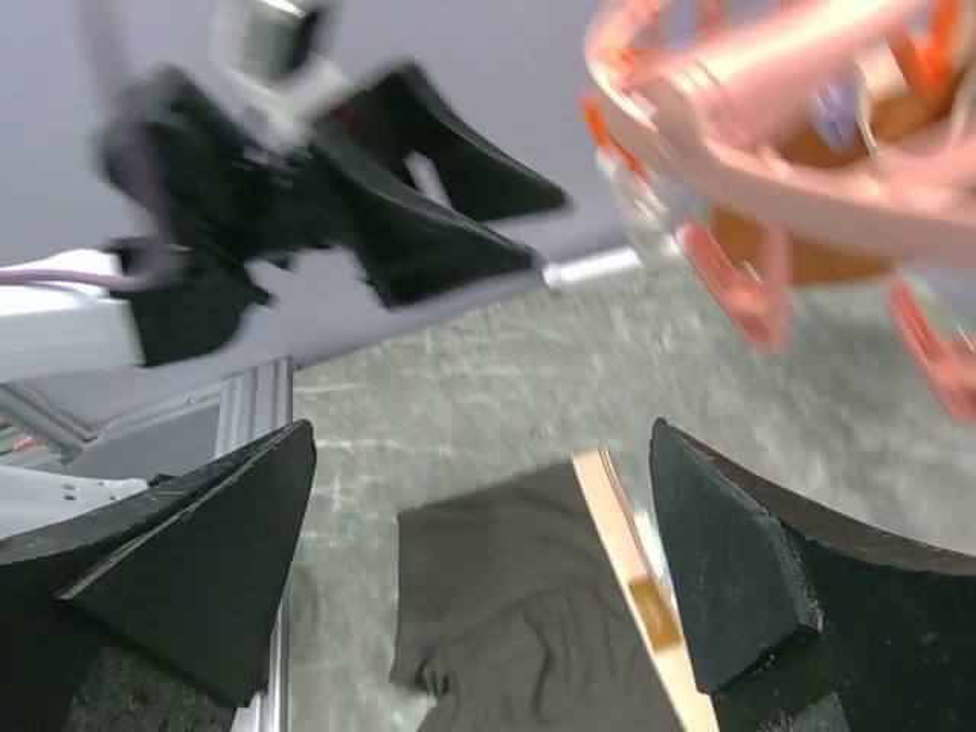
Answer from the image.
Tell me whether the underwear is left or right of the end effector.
right

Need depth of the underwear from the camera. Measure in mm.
502

